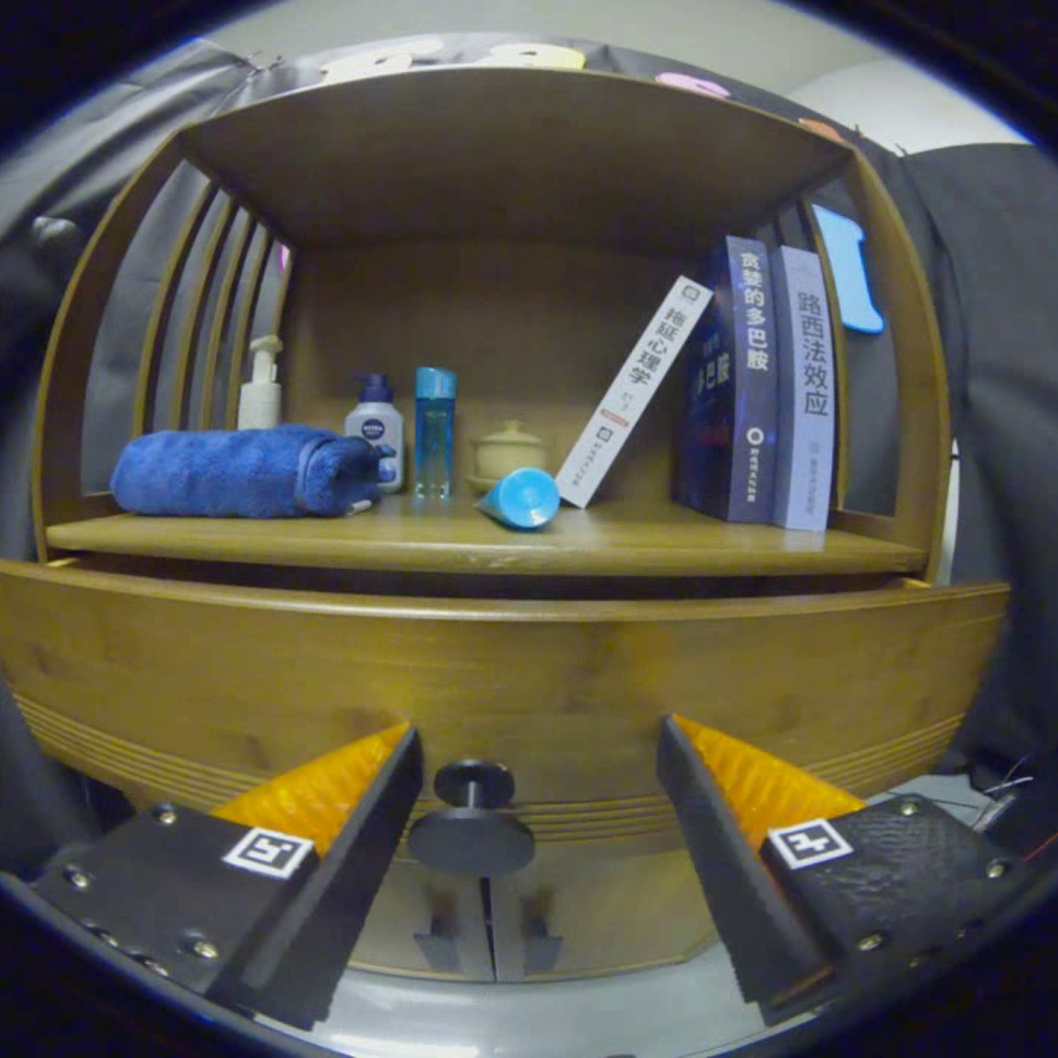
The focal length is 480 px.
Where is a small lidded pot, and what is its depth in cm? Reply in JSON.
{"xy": [510, 450], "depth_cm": 43.0}
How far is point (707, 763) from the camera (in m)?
0.118
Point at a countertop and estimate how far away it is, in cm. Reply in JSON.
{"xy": [473, 545], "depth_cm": 19.9}
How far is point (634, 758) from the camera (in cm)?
15.2
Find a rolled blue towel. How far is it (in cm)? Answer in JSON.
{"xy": [246, 472], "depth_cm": 23.6}
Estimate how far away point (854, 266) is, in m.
0.554
